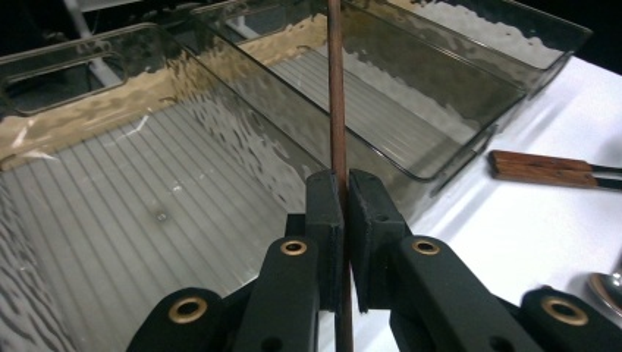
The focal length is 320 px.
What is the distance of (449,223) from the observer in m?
0.257

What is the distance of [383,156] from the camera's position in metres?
0.189

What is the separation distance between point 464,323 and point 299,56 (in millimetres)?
386

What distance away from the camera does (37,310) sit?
0.159 metres

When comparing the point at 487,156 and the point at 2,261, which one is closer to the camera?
the point at 2,261

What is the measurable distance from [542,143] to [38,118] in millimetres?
468

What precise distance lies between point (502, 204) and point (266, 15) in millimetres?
305

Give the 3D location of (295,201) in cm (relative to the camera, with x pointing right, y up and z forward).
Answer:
(-1.1, -1.8, 22.8)

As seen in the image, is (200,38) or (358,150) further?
(200,38)

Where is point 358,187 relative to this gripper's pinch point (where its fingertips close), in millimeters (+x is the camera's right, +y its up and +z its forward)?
(5, 4, -16)

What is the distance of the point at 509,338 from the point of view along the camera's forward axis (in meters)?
0.048

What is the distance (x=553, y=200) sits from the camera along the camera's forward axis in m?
0.284

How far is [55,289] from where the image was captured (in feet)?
0.640

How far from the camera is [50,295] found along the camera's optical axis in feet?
0.628

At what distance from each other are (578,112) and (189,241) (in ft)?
1.464

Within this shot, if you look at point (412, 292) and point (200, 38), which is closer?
point (412, 292)

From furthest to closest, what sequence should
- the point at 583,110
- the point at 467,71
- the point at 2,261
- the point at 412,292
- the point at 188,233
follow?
the point at 583,110, the point at 467,71, the point at 188,233, the point at 2,261, the point at 412,292

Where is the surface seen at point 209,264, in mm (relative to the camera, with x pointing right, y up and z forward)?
(-69, -60, 215)

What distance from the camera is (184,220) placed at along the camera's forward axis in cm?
23.3

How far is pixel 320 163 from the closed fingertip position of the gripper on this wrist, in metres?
0.072

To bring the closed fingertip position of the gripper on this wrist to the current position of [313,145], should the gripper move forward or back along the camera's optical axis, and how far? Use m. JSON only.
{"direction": "forward", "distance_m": 0.128}

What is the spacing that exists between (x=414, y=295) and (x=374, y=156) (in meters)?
0.138

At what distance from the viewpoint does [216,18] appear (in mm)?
307

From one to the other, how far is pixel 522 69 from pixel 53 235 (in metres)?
0.395

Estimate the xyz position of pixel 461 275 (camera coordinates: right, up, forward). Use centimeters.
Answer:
(3.0, -2.0, 6.3)

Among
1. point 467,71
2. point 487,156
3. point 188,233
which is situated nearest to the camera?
point 188,233

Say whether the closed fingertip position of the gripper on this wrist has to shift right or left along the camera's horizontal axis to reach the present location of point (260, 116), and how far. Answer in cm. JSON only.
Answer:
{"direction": "left", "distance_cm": 4.2}
